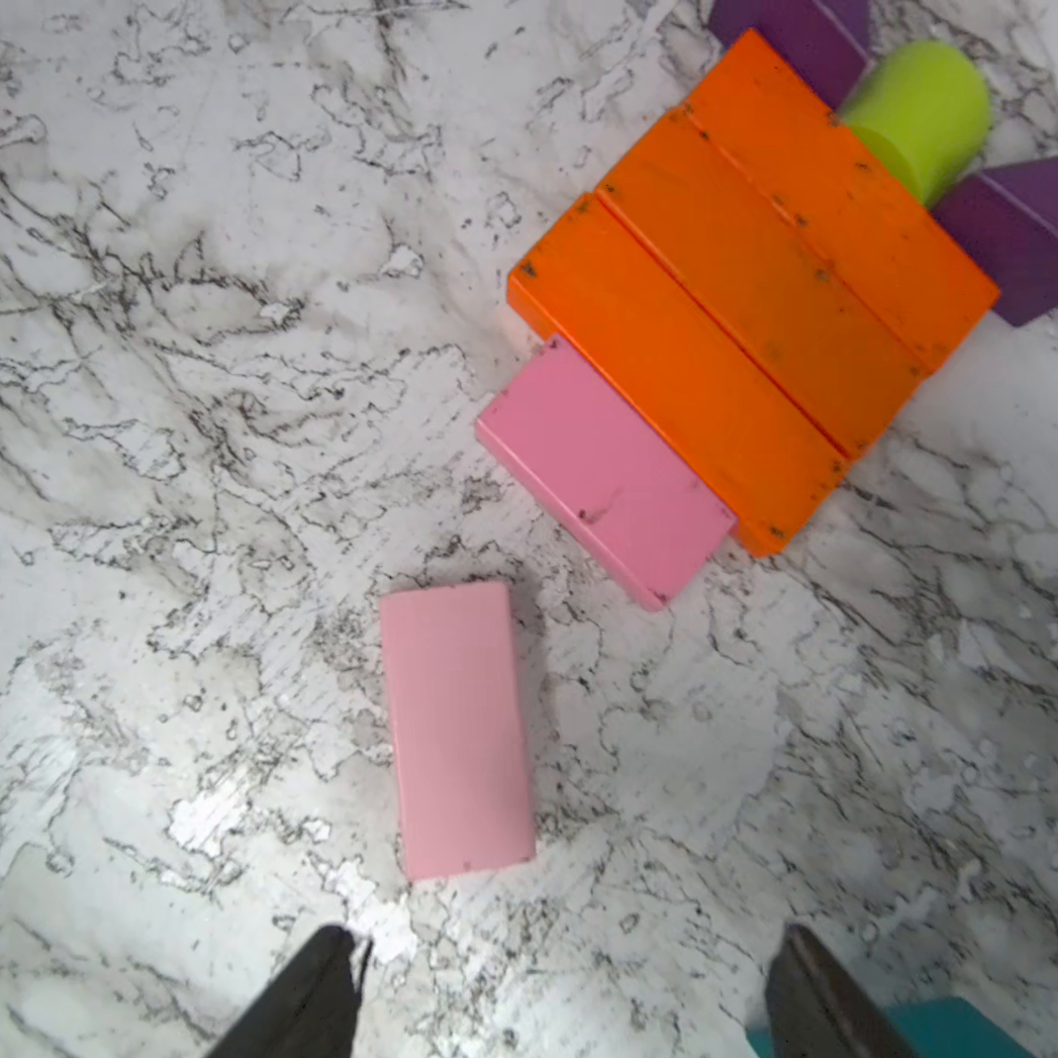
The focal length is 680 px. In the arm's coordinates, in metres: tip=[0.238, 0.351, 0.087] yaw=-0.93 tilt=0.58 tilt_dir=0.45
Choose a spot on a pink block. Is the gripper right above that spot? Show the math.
Pink block: pixel (562, 426)
Spot straight below the gripper: (539, 848)
Gap right in the image ≈ 0.002 m
Gap up in the image ≈ 0.093 m
Image right, in the arm's axes = (cos(yaw), sin(yaw)) = (cos(-0.93), sin(-0.93)) = (0.598, -0.802)
Image up, in the arm's axes = (-sin(yaw), cos(yaw)) = (0.802, 0.598)
Move = gap right × image right + gap up × image up = 0.002 × (0.598, -0.802) + 0.093 × (0.802, 0.598) = (0.076, 0.054) m
New position = tip + move = (0.238, 0.351) + (0.076, 0.054) = (0.314, 0.405) m
Length of the move = √(0.076² + 0.054²) = 0.093 m
Lined up (within 0.02 m)? 0.093 ≥ 0.02, so no
